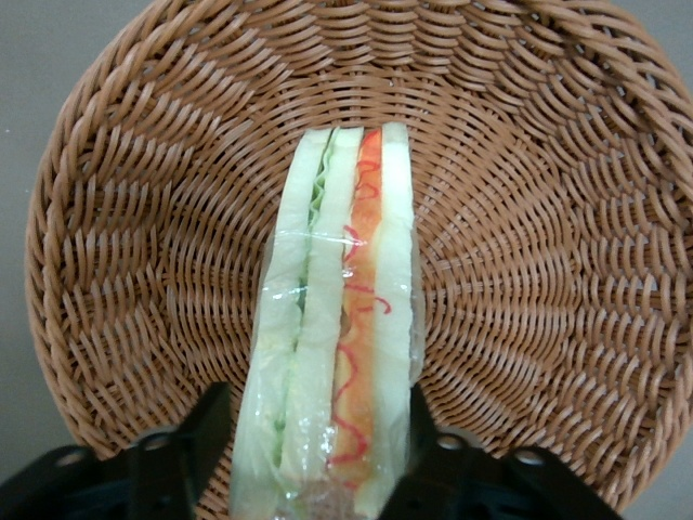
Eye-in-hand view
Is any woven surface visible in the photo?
Yes, a woven surface is visible.
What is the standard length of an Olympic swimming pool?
50 metres.
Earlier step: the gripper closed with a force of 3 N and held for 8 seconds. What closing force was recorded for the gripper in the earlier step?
The recorded closing force was 3 N.
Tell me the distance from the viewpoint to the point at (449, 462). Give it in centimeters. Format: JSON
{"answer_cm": 10.4}
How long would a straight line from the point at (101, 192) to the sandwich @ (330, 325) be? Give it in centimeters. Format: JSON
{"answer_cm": 12.4}
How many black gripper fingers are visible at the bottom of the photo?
Two black gripper fingers are visible.
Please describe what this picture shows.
The picture shows a wrapped sandwich in a round wicker basket, with the black fingers of a gripper at the lower edge.
